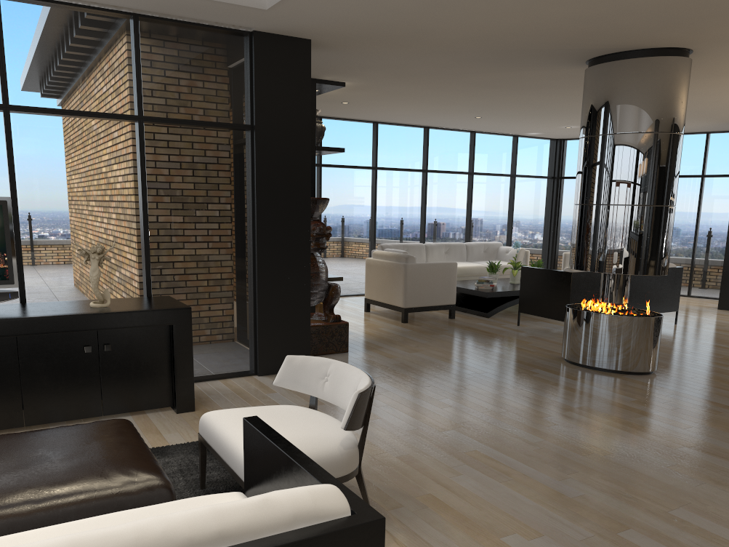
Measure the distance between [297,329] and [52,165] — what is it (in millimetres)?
2236

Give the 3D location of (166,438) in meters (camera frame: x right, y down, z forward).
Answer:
(-1.22, 1.02, 3.89)

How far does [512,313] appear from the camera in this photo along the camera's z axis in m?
9.01

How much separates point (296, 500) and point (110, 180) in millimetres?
3976

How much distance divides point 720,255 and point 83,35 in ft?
33.2

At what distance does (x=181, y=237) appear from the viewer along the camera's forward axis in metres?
5.07

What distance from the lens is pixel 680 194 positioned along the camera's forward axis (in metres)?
11.2

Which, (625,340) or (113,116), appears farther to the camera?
(625,340)

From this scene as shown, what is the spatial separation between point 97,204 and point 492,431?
3235 millimetres

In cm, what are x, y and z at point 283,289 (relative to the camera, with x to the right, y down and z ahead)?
(-69, 14, 543)

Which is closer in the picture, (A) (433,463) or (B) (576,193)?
(A) (433,463)

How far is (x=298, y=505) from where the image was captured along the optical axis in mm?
1371

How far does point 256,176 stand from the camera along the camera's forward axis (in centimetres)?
523

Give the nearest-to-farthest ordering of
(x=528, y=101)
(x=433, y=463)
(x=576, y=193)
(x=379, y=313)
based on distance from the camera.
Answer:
(x=433, y=463)
(x=576, y=193)
(x=528, y=101)
(x=379, y=313)

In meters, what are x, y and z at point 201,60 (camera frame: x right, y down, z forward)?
(-1.23, -1.60, 5.04)

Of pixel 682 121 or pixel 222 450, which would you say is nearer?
pixel 222 450

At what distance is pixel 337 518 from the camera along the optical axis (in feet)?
4.56

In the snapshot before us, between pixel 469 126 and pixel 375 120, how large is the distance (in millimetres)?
1619

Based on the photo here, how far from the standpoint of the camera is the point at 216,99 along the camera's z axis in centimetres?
512

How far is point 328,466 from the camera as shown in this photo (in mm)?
2632

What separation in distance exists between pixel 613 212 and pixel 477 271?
16.1ft

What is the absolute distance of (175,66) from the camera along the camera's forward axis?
195 inches

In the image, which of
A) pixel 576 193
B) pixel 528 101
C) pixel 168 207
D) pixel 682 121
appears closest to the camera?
pixel 168 207
